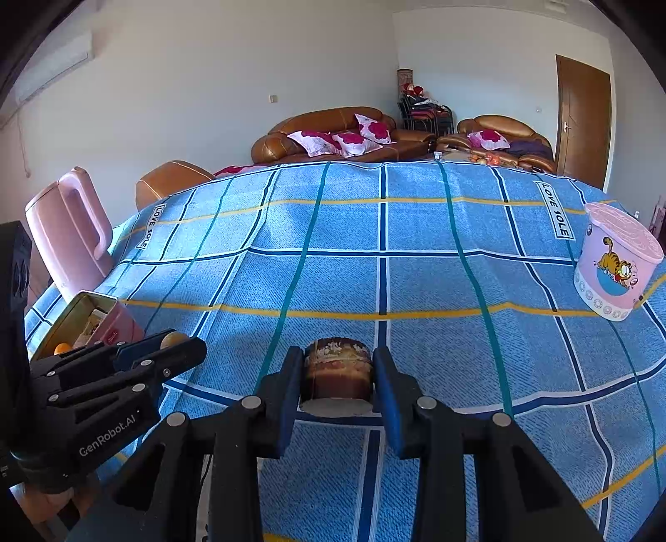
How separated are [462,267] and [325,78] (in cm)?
328.7

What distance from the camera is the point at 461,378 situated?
0.444ft

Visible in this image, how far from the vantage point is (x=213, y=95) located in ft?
5.409

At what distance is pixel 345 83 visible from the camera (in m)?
2.533

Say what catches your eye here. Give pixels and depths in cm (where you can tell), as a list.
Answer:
- tin [121,323]: 17.4 cm
- pink kettle [69,234]
- small brown cake [337,371]: 10.2 cm
- pink cartoon-cat tub [616,263]

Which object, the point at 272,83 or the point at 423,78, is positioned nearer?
the point at 272,83

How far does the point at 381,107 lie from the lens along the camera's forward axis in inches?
121.56

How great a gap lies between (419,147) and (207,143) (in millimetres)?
2293

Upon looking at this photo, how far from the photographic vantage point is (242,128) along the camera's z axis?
6.645 ft

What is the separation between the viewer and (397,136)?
2739 mm

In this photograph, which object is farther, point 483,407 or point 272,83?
point 272,83

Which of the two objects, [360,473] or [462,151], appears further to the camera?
[462,151]

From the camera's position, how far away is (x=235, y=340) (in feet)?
0.608

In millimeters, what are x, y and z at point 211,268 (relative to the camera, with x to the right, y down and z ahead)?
(-141, -21, 266)

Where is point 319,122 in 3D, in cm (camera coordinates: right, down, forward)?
(-17.9, -174.4, 230.5)

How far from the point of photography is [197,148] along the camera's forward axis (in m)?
1.806

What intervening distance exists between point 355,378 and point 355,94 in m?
3.701

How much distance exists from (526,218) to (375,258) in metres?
0.197
